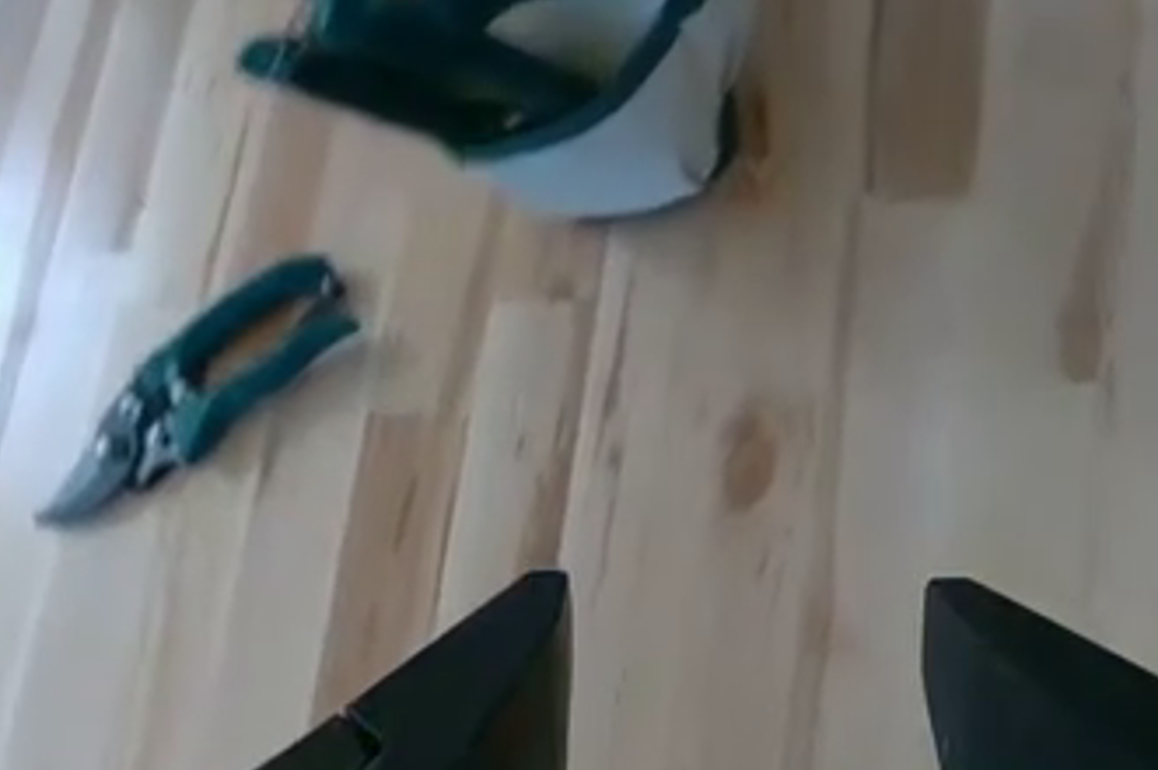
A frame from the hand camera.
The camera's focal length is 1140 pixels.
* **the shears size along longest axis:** 16 cm
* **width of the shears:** 5 cm
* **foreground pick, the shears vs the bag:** the bag
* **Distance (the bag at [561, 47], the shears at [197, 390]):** 23 cm
